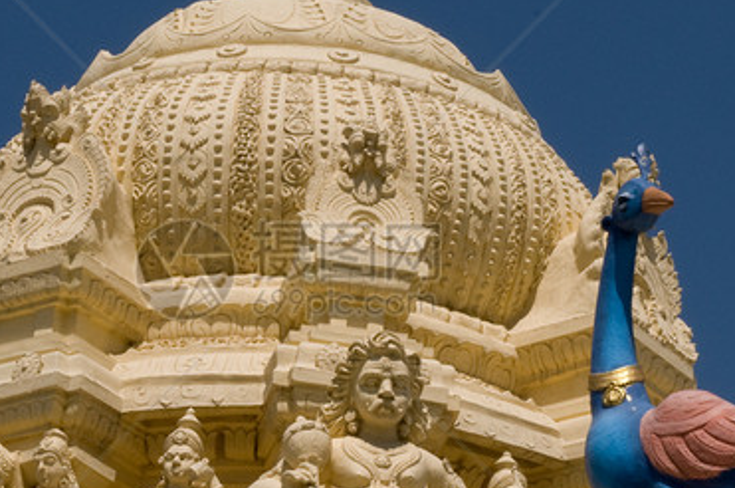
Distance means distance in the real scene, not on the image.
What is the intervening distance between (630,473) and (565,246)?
8812 millimetres

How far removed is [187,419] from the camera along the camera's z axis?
19.7 metres

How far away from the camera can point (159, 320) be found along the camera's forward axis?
23.9 m

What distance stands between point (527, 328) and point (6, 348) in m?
4.47

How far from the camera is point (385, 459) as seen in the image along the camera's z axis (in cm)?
1820

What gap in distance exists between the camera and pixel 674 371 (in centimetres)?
2486

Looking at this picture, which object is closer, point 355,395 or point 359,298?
point 355,395

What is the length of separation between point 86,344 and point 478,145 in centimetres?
419

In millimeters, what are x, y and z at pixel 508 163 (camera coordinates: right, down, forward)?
(1189, -678, 25344)

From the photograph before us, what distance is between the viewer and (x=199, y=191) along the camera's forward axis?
24602 millimetres

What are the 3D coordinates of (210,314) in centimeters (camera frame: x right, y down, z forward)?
(-125, 56, 2394)

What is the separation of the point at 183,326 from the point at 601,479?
7.77 meters

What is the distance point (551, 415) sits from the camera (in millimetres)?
24176

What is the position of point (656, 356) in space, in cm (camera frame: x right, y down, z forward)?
(237, 92, 2456)

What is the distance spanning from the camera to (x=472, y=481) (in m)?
23.1

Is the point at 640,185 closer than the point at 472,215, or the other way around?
the point at 640,185

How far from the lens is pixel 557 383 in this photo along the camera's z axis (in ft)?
80.0

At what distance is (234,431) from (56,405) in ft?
5.42

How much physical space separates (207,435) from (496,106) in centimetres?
501

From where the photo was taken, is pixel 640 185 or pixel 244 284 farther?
pixel 244 284

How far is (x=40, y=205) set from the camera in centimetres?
2357
